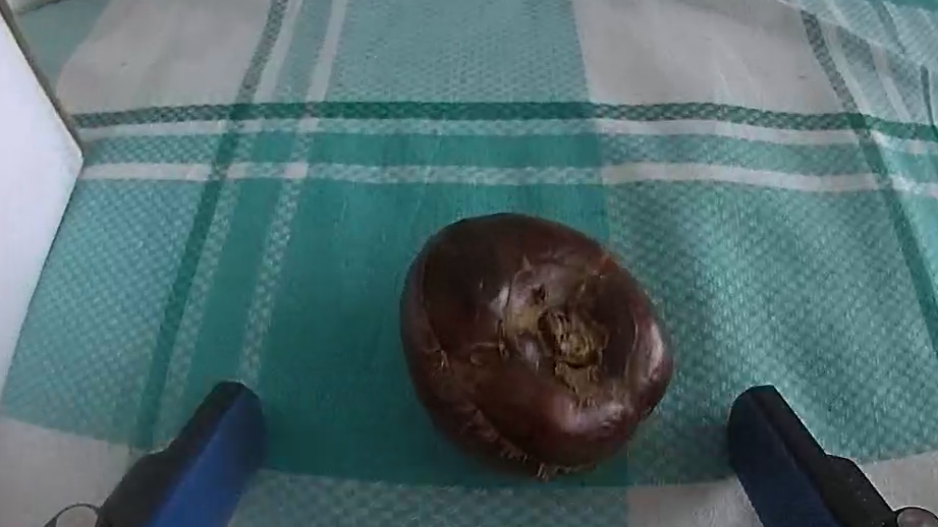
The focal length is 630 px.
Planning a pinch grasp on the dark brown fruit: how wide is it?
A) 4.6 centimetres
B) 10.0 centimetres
A
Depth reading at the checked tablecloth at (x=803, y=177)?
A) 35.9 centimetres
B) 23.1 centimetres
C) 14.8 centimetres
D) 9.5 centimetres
C
